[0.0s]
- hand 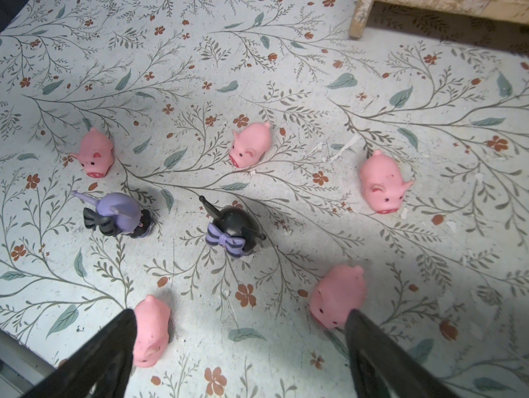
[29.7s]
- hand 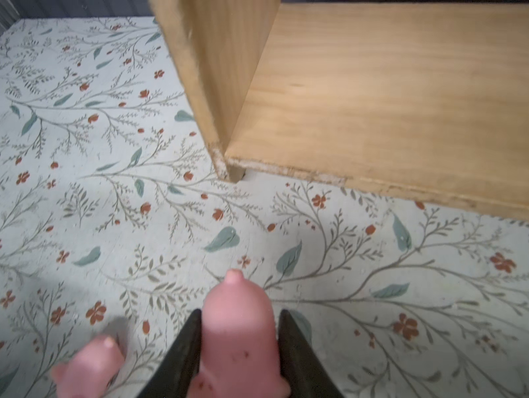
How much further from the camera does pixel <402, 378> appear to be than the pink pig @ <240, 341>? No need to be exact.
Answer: by 3 in
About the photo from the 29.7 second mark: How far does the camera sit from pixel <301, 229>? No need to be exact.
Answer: That's 8 in.
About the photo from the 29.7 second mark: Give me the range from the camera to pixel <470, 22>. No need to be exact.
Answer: Close to 8 in.
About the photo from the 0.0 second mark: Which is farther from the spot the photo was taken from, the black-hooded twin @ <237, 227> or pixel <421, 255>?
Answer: Pixel <421, 255>.
